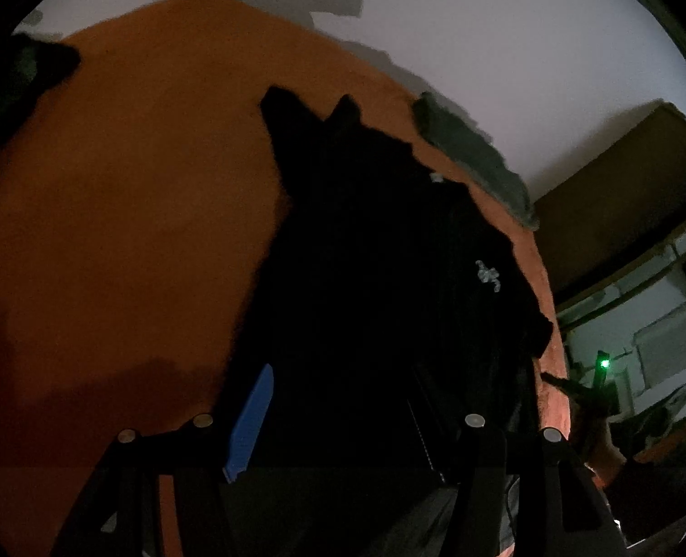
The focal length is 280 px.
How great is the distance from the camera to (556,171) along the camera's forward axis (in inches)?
48.01

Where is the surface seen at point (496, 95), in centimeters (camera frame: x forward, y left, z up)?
(90.4, -67.8, 82.0)

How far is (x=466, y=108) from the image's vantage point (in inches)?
39.10

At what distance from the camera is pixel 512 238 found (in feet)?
2.417

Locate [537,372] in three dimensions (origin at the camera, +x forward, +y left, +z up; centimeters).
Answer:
(49.1, -43.8, -20.5)

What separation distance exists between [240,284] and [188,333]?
6.0 centimetres

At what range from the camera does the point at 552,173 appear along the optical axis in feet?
4.039

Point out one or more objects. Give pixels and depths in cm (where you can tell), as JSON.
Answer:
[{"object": "folded grey-green garment", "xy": [472, 153], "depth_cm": 76.9}, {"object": "small white logo", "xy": [489, 276], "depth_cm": 47.2}, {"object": "orange fuzzy blanket", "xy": [123, 220]}, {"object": "black T-shirt", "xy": [377, 265]}]

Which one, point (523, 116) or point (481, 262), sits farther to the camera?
point (523, 116)

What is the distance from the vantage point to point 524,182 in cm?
132.0

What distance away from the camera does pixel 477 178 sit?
2.446 feet

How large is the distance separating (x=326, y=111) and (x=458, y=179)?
409 millimetres

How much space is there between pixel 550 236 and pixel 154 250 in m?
1.854

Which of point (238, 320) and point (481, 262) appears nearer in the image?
point (238, 320)

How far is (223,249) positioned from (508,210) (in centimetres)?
93.3

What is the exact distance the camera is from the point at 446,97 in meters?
0.964

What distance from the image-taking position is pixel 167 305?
0.567 feet
